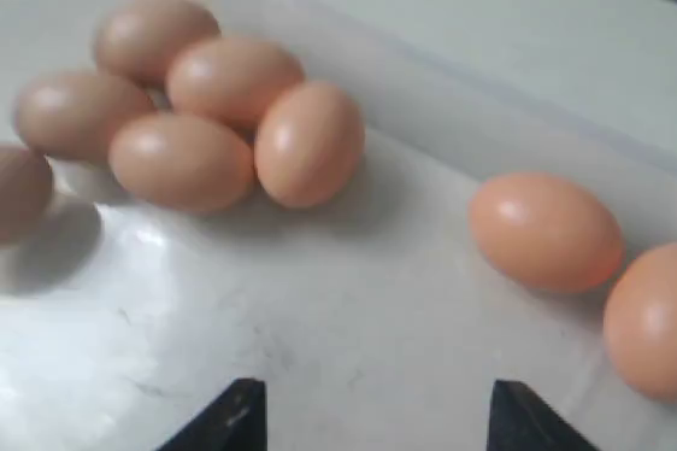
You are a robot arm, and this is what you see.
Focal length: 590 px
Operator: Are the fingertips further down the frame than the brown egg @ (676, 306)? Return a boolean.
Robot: True
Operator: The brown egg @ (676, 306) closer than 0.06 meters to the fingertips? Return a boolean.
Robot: False
